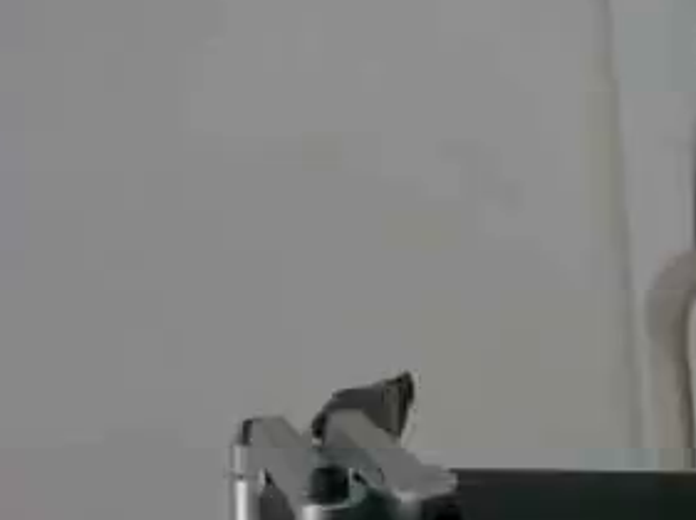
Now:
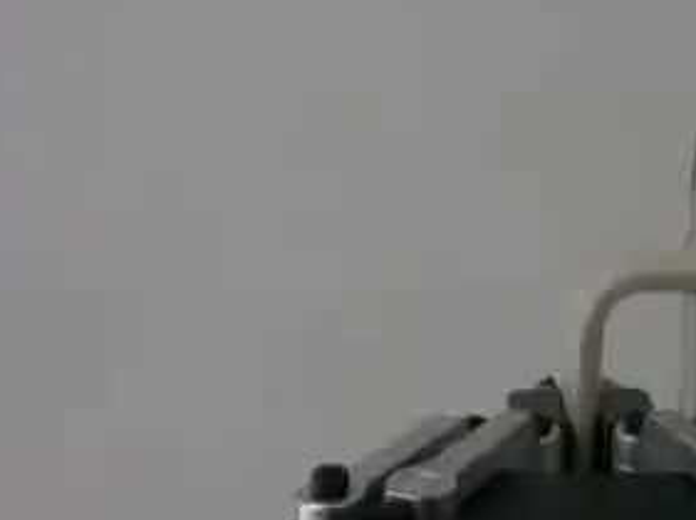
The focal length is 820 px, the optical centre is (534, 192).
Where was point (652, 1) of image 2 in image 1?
[14, 64]
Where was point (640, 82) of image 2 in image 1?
[19, 159]
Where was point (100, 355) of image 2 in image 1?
out of view
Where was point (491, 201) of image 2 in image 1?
out of view
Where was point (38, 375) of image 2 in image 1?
out of view
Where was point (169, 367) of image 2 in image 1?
out of view
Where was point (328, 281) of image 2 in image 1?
out of view
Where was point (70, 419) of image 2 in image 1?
out of view
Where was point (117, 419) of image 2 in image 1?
out of view
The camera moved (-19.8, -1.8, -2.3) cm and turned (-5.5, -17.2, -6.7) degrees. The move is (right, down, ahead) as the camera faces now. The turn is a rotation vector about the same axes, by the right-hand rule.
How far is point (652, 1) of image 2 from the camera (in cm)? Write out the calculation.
Same point in image 1: (14, 64)
Lens distortion: small
Corrected for the turn = (14, 64) rotated by (5.5, 17.2, 6.7) degrees = (324, -38)
Disparity in x = 324 - 652 = -328 px
Pixels from centre = 324 - 534 = -210 px
Depth = (focal length × move right - pixels from centre × move ahead) / disparity = (820 × (-19.8) - (-210) × (-2.3)) / (-328) = (-16236 - 483) / (-328) = -16719 / (-328) = 51.0 cm
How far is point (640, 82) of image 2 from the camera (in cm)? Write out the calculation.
Same point in image 1: (19, 159)
Lens distortion: small
Corrected for the turn = (19, 159) rotated by (5.5, 17.2, 6.7) degrees = (322, 48)
Disparity in x = 322 - 640 = -318 px
Pixels from centre = 322 - 534 = -212 px
Depth = (focal length × move right - pixels from centre × move ahead) / disparity = (820 × (-19.8) - (-212) × (-2.3)) / (-318) = (-16236 - 487.6) / (-318) = -16723.6 / (-318) = 52.6 cm
